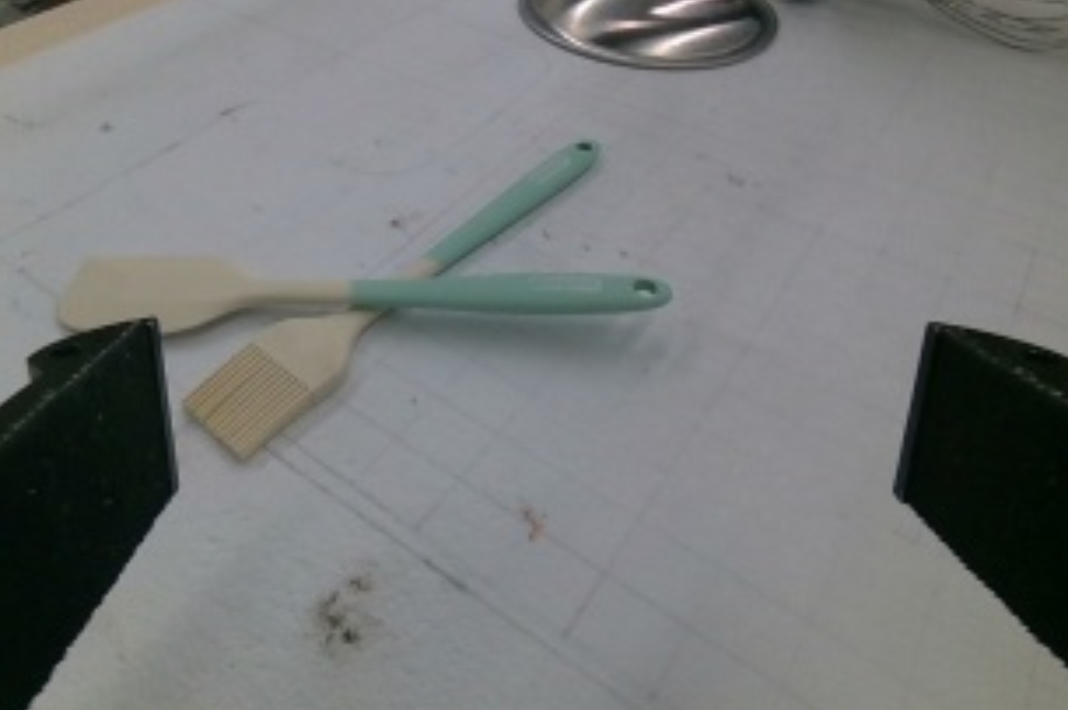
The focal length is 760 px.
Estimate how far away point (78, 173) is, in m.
0.324
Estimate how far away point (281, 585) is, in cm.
19.7
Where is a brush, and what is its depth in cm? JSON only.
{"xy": [281, 375], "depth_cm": 23.8}
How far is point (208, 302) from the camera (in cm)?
26.8
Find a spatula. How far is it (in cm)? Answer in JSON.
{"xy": [194, 288], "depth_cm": 27.5}
